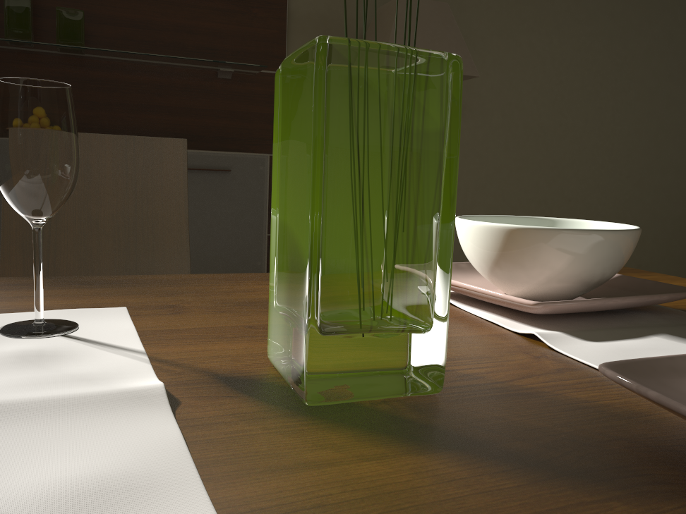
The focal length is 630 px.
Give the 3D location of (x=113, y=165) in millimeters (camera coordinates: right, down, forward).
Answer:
(-475, -190, 1294)

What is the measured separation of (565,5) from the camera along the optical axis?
3695 millimetres

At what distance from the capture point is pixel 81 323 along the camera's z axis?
2.08ft

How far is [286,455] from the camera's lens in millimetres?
361

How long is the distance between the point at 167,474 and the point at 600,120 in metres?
4.07

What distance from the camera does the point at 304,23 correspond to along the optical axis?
10.4ft

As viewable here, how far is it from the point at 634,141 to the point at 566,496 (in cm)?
417

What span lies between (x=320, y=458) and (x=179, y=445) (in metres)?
0.08

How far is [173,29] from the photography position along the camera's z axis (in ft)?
9.55

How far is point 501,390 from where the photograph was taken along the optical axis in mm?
488

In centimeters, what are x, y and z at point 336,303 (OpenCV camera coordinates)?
(0, 3, 43)

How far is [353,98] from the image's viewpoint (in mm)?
414

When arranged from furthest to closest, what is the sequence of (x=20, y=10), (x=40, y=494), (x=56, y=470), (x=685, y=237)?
(x=685, y=237)
(x=20, y=10)
(x=56, y=470)
(x=40, y=494)

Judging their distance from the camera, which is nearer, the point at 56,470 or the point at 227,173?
the point at 56,470

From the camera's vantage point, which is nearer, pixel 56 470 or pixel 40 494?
pixel 40 494

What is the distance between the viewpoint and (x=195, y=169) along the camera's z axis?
8.76 ft

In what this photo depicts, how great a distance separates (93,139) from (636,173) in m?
3.69

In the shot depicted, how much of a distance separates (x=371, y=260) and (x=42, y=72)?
2.79 meters

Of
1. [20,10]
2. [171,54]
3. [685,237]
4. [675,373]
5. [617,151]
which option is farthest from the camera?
[685,237]

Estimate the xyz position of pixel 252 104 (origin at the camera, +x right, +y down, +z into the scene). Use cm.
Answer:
(-45, -75, 309)

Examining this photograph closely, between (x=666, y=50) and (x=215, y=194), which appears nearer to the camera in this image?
(x=215, y=194)

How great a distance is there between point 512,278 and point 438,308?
1.12ft

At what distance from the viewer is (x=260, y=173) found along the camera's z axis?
280 cm
